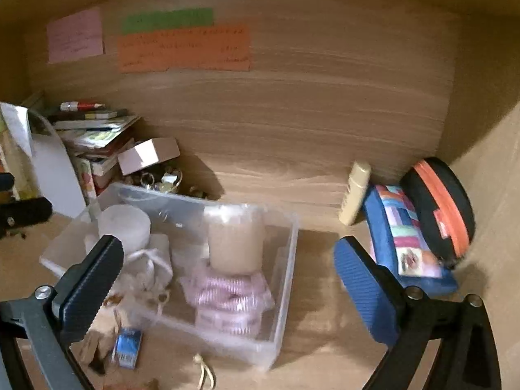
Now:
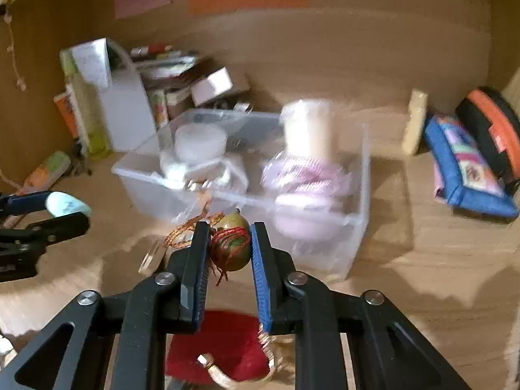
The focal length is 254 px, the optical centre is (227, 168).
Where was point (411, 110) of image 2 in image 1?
[351, 184]
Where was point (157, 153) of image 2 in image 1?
[82, 235]
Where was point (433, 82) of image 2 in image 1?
[379, 149]
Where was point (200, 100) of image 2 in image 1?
[126, 171]
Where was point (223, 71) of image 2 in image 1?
[151, 143]
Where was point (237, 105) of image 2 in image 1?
[165, 176]
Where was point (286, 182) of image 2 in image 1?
[204, 299]
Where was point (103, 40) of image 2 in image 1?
[25, 110]
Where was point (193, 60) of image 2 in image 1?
[120, 126]
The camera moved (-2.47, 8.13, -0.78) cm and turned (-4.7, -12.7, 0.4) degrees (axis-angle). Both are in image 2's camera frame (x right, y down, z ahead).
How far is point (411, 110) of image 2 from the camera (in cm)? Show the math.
Match in image 1: (351, 184)
Lens distortion: too large to triangulate
Depth by eye ≈ 29.4 cm
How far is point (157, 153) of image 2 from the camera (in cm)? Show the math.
Match in image 1: (82, 235)
Lens distortion: too large to triangulate
Depth by eye ≈ 32.4 cm
